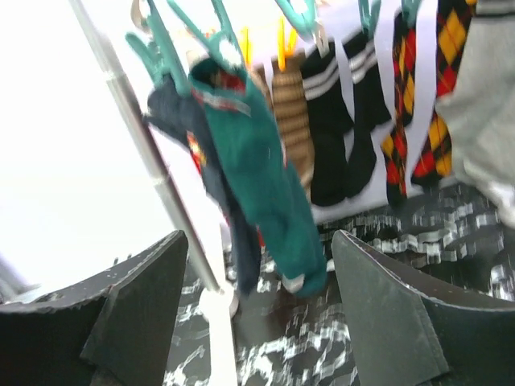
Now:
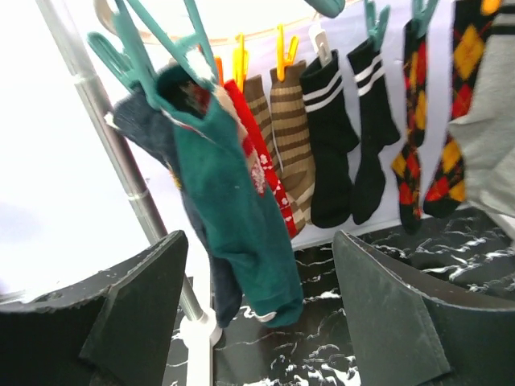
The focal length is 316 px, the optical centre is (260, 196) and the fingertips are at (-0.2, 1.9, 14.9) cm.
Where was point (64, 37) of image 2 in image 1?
[97, 37]
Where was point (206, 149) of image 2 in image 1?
[240, 124]
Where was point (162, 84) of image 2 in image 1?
[197, 69]
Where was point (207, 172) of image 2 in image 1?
[242, 143]
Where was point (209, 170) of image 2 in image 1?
[244, 142]
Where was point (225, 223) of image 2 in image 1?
[258, 189]
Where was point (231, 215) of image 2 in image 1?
[264, 182]
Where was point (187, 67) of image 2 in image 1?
[219, 54]
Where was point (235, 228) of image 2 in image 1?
[267, 194]
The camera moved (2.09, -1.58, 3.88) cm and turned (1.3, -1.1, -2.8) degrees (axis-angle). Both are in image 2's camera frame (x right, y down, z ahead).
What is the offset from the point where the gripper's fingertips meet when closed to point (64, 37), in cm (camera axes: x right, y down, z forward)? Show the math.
Match in image 1: (97, 37)
Lens distortion: small
Without the rotation = (97, 37) rotated by (-1.3, 1.1, 2.8) degrees = (114, 40)
Shift in x = 114 − 64 = 50 px
Pixels from centre = 114 − 260 = -146 px
Depth = (focal length × move right − pixels from centre × move ahead) / shift = (316 × 2.09 − (-146) × 3.88) / 50 = (660.44 − (-566.48)) / 50 = 1226.92 / 50 = 24.5 cm
Right of the camera ≈ -15.4 cm
Down from the camera ≈ -12.5 cm
From the fingertips = (right, down, depth) − fingertips = (-15.4, -12.5, 24.5) − (-0.2, 1.9, 14.9) = (-15.2, -14.4, 9.6) cm
Would the fingertips close on that exact spot? no
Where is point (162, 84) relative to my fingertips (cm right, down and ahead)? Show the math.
Match in image 1: (197, 69)
Lens distortion: small
Without the rotation = (197, 69) rotated by (-1.3, 1.1, 2.8) degrees = (210, 75)
Shift in x = 210 − 162 = 48 px
Pixels from centre = 210 − 260 = -50 px
Depth = (focal length × move right − pixels from centre × move ahead) / shift = (316 × 2.09 − (-50) × 3.88) / 48 = (660.44 − (-194)) / 48 = 854.44 / 48 = 17.8 cm
Right of the camera = (x − centre x) × depth / focal length = (162 − 260) × 17.8 / 316 = -5.5 cm
Down from the camera = (y − centre y) × depth / focal length = (84 − 196) × 17.8 / 316 = -6.3 cm
From the fingertips = (right, down, depth) − fingertips = (-5.5, -6.3, 17.8) − (-0.2, 1.9, 14.9) = (-5.3, -8.2, 2.9) cm
Would the fingertips close on that exact spot? no
